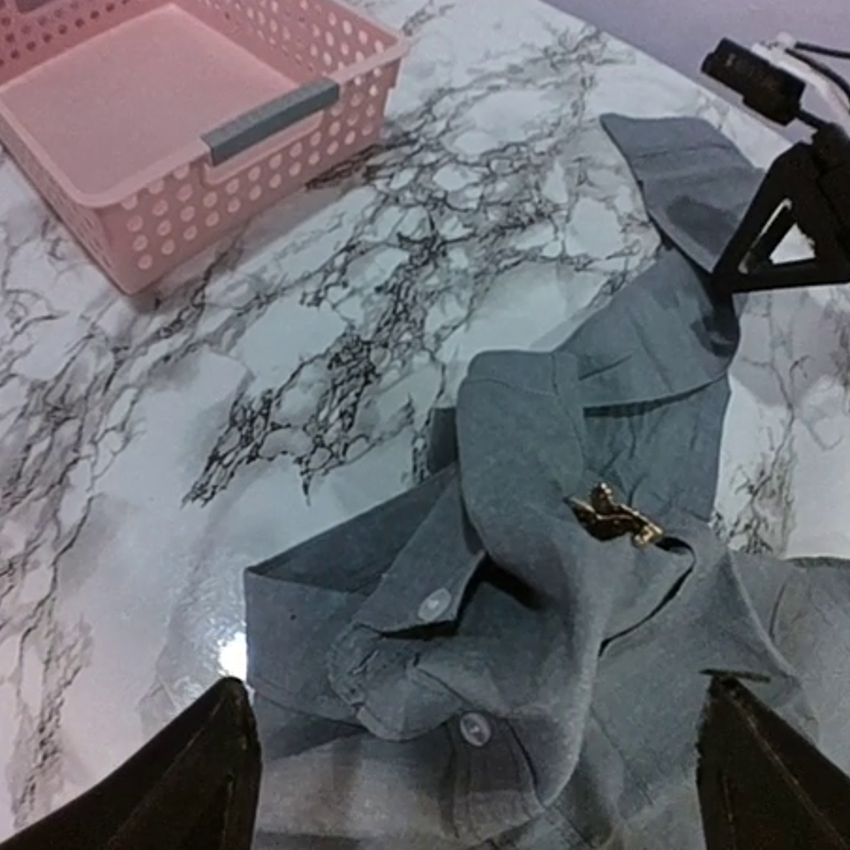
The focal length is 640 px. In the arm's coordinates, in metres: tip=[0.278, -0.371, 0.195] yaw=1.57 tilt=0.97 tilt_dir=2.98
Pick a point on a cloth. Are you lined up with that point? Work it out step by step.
Cloth: pixel (478, 676)
Going straight down, the gripper lands at: (405, 720)
Error right in the picture ≈ 0.020 m
Error up in the picture ≈ 0.014 m
Picture right, in the arm's axes = (cos(yaw), sin(yaw)) = (cos(1.57), sin(1.57)) = (0.001, 1.000)
Picture up, in the arm's axes = (-sin(yaw), cos(yaw)) = (-1.000, 0.001)
Move = error right × picture right + error up × picture up = 0.020 × (0.001, 1.000) + 0.014 × (-1.000, 0.001) = (-0.014, 0.020) m
New position = tip + move = (0.278, -0.371) + (-0.014, 0.020) = (0.264, -0.351) m
Length of the move = √((-0.014)² + 0.020²) = 0.024 m
Lined up (within 0.02 m)? 0.024 ≥ 0.02, so no
